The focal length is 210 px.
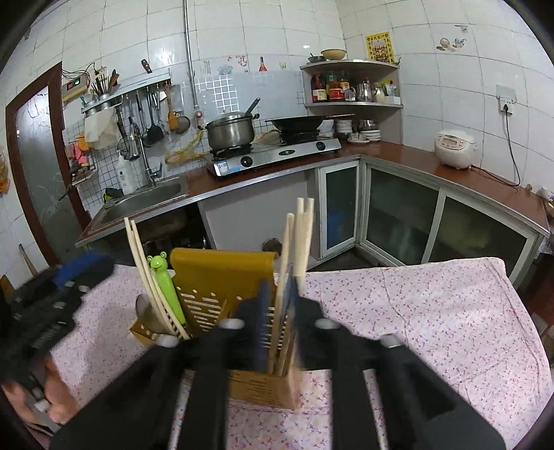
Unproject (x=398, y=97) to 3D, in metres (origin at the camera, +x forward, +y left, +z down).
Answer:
(1.161, -0.890, -0.946)

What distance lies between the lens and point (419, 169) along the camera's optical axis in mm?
820

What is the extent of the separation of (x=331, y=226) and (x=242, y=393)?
45.90 inches

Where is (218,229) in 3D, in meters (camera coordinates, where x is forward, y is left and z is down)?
(0.961, 0.270, 0.011)

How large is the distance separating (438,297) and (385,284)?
0.102 metres

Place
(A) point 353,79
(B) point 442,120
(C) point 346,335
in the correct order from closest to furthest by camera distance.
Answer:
(C) point 346,335 → (B) point 442,120 → (A) point 353,79

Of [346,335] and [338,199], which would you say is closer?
[346,335]

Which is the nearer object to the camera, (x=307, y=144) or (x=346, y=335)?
(x=346, y=335)

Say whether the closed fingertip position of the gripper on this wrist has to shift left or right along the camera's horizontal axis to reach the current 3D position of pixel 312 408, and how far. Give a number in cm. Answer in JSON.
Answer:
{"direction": "right", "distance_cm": 3.9}

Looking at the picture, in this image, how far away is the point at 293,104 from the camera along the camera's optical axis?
1.416 metres

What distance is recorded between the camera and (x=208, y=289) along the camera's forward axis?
0.198m

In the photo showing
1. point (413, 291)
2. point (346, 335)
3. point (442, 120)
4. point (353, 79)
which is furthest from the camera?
point (353, 79)

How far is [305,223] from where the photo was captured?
13.4cm

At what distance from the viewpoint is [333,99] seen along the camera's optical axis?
1.307m

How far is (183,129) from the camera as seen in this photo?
3.664ft

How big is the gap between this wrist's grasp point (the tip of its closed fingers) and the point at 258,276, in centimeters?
4.8

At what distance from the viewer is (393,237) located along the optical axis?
114.7 cm

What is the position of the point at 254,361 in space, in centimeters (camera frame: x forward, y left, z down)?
(6.5, 0.8, 4.8)

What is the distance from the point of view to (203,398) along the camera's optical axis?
0.041 meters

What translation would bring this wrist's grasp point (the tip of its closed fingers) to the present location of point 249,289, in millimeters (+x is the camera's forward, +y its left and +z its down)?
(55, 26, 19)

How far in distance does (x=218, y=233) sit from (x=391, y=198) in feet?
3.080

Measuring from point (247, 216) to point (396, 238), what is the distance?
0.866m

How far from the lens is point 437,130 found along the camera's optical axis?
1.030m

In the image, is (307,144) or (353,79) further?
(353,79)

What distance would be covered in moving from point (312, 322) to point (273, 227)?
1.059m

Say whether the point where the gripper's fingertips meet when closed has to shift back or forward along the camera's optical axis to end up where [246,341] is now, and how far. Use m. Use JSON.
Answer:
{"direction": "back", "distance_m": 0.056}

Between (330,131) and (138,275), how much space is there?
1.529 meters
